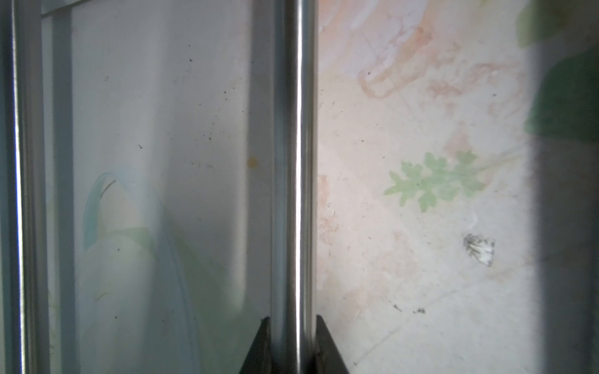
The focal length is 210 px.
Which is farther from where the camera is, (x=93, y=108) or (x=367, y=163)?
(x=93, y=108)

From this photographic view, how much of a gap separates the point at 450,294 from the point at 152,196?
17.1 centimetres

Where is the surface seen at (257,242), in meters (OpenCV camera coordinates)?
(-0.020, 0.022, 0.115)

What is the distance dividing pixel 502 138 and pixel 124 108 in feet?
0.682

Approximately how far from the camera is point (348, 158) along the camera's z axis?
0.100 m

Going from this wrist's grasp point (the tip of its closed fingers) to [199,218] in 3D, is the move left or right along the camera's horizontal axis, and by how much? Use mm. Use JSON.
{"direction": "left", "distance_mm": 56}

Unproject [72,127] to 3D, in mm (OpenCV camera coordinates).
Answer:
(-164, -51, 155)

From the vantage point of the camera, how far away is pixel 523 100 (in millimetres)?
81

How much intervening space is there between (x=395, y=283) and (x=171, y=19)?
7.35 inches

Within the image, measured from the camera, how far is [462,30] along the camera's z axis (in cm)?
8.5

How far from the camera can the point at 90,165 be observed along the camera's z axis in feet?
0.497

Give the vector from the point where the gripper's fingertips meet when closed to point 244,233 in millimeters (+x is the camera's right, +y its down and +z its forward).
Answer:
(-27, -33, 22)

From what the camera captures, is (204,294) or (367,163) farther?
(204,294)

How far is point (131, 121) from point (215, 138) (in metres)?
0.067

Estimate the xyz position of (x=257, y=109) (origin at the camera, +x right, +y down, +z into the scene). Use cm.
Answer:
(-1.9, -4.5, 11.3)

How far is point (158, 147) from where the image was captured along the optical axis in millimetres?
133

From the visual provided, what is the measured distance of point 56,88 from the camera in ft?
0.520

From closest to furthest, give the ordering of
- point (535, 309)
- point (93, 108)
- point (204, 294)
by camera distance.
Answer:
point (535, 309) → point (204, 294) → point (93, 108)

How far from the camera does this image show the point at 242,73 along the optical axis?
11.5cm

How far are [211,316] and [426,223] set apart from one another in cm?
12.4

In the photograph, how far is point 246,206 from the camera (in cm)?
11.6

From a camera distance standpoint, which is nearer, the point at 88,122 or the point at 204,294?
the point at 204,294

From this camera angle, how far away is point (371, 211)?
97 mm

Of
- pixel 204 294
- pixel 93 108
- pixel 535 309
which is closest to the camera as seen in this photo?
pixel 535 309

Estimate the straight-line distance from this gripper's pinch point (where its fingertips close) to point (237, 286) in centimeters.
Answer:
3.9

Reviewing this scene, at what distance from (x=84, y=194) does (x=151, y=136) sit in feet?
0.241

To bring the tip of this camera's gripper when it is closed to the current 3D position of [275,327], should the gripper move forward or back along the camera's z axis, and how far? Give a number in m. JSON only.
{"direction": "back", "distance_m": 0.032}
